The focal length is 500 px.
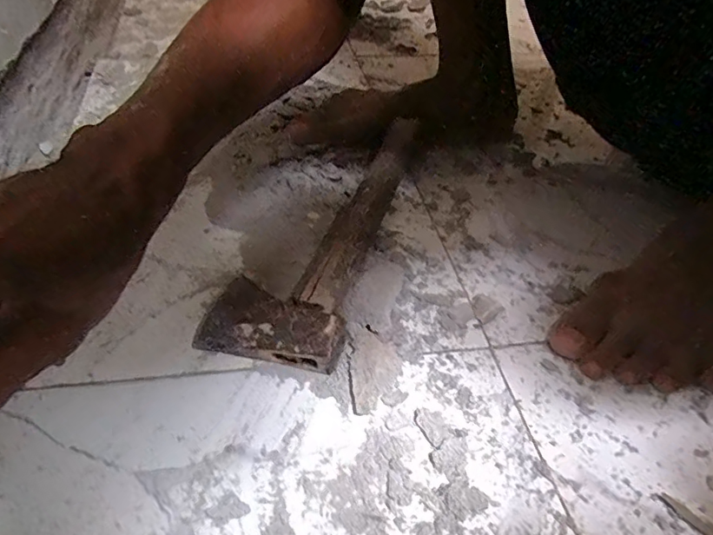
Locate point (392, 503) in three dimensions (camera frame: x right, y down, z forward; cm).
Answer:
(2.0, 13.0, 28.0)

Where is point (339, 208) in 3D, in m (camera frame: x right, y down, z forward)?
(-0.016, -0.053, 0.451)

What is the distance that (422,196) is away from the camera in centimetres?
48.0

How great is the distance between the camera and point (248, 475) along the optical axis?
28.1 centimetres

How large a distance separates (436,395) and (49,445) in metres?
0.237

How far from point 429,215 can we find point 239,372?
229 mm

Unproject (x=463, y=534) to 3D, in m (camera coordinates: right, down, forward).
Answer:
(0.056, 0.142, 0.273)

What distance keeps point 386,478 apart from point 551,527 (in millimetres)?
91

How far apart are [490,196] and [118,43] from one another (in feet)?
1.691

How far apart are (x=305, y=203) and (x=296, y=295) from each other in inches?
4.90

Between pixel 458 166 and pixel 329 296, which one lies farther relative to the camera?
pixel 458 166

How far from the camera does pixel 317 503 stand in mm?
276

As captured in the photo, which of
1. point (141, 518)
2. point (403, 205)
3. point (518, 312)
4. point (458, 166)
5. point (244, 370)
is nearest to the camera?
point (141, 518)

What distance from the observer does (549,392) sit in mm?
344

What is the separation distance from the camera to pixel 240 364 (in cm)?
32.9

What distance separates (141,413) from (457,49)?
1.390ft

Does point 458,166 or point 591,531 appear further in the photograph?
point 458,166

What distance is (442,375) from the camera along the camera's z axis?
1.127 feet

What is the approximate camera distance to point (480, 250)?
438 mm

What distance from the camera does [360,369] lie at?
331 mm

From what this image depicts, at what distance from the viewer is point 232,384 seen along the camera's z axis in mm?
319

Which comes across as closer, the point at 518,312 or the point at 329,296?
the point at 329,296

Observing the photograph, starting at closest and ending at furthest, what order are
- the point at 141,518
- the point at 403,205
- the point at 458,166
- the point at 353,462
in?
the point at 141,518 < the point at 353,462 < the point at 403,205 < the point at 458,166
